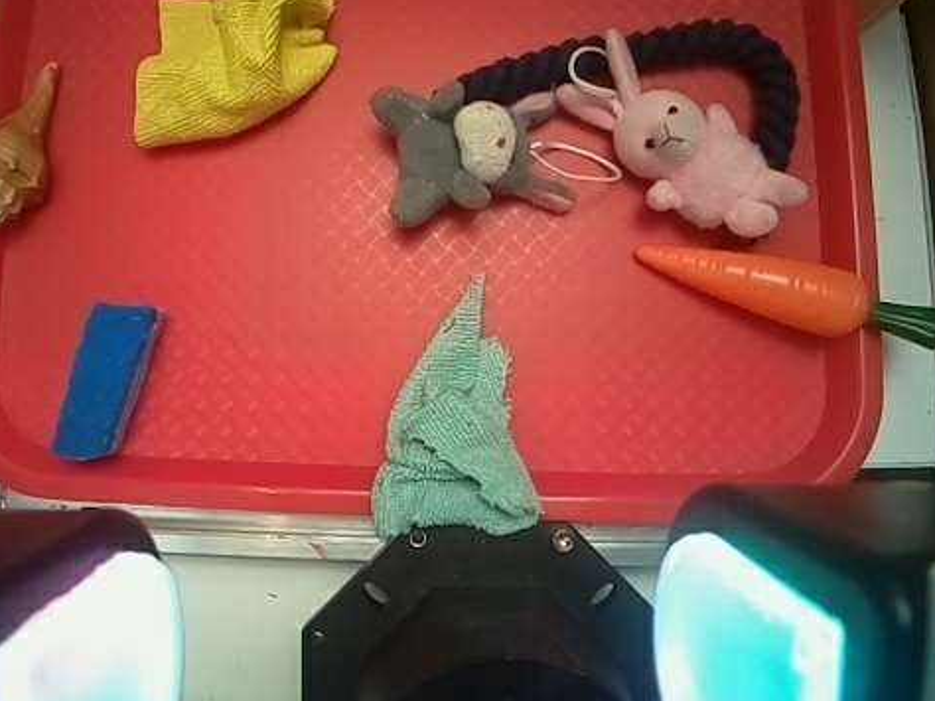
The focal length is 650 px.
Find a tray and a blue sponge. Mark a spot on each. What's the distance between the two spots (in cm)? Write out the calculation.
Tray: at (651, 393), depth: about 27.4 cm
Blue sponge: at (117, 344), depth: about 27.0 cm
Difference in the image plane: about 22.6 cm
Depth difference = 27.4 - 27.0 = 0.4 cm
Distance = sqrt(difference in the image plane^2 + depth difference^2) = sqrt(22.6^2 + 0.4^2) = 22.6 cm
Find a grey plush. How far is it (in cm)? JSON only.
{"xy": [432, 182], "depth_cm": 25.8}
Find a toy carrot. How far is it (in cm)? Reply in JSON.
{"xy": [813, 297], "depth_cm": 25.6}
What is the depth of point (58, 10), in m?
0.302
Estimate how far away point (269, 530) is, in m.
0.278
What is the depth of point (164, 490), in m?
0.264
